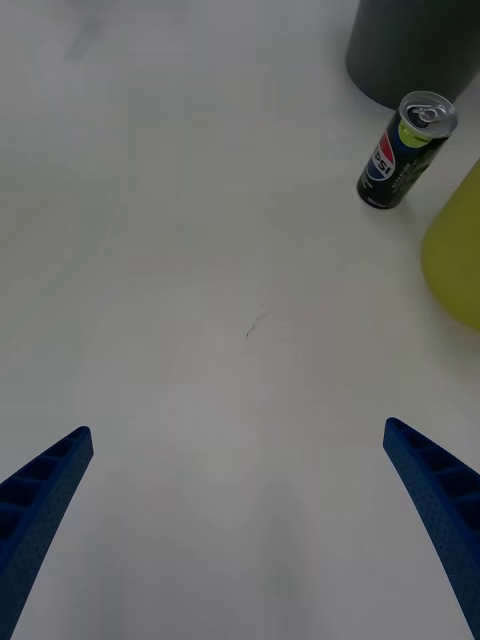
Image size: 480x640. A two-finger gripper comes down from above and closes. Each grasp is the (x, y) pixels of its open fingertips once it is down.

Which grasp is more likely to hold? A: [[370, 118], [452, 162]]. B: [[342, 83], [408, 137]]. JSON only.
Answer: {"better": "A", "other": "finger_hits_object"}

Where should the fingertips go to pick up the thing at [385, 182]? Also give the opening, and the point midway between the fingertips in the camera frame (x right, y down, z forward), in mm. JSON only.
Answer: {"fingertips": [[377, 117], [446, 161]], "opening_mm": 74, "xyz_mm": [161, -168, 356]}

